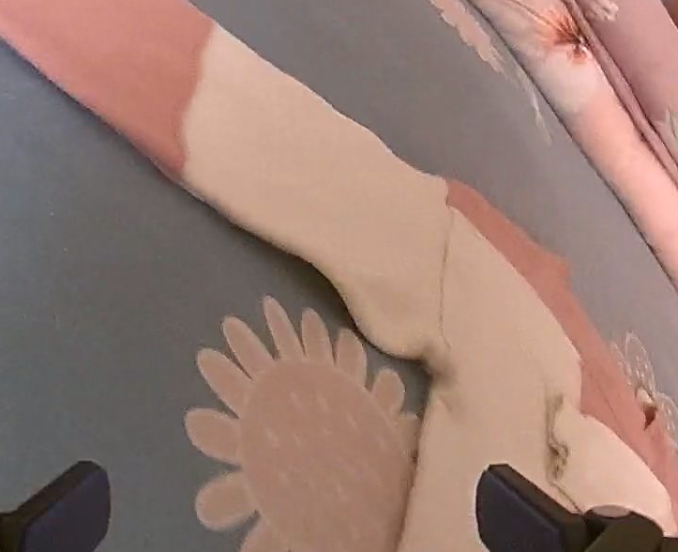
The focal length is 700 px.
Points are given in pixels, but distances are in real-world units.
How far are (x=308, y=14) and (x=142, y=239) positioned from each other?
0.26 metres

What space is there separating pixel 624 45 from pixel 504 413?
2.044 ft

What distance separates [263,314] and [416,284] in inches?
3.92

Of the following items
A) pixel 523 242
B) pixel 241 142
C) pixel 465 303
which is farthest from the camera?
pixel 523 242

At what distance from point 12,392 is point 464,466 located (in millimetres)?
223

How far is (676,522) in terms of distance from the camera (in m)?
0.54

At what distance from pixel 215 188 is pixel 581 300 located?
1.342ft

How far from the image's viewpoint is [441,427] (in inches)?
13.00

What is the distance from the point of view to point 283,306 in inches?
11.73

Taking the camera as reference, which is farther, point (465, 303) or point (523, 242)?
point (523, 242)

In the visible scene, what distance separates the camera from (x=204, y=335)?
0.26 metres

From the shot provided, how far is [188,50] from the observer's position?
1.069ft

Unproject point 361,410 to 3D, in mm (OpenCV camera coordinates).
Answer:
(10, 60, 306)

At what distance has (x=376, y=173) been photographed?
1.295ft

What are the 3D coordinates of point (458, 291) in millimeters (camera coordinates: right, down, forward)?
(66, 8, 378)

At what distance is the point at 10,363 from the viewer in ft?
0.63

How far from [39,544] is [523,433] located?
316mm

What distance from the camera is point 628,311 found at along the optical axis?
70.4cm

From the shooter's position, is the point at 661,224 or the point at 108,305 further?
the point at 661,224

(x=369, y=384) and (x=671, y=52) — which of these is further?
(x=671, y=52)

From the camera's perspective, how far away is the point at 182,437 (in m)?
0.23

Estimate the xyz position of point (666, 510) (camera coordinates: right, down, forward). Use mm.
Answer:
(280, 194, 516)

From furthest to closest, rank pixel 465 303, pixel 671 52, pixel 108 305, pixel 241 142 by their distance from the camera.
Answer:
pixel 671 52
pixel 465 303
pixel 241 142
pixel 108 305
